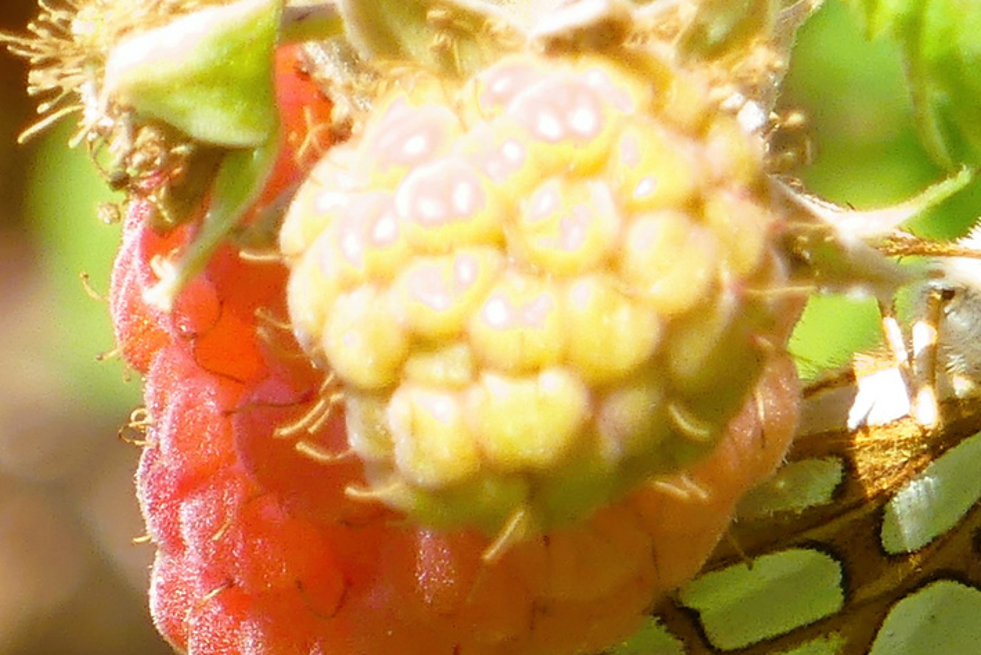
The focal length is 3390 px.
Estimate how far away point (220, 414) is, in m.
0.076
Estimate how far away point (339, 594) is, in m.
0.077
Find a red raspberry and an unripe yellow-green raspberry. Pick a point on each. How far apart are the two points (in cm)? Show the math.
Red raspberry: pixel (352, 555), depth ≈ 7.7 cm
Unripe yellow-green raspberry: pixel (537, 284), depth ≈ 7.0 cm
Offset in the image plane ≈ 0.7 cm
Depth offset = 7.7 - 7.0 = 0.7 cm
Straight-line distance = √(offset in the image plane² + depth offset²) = √(0.7² + 0.7²) = 1.0 cm
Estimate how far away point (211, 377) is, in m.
0.076
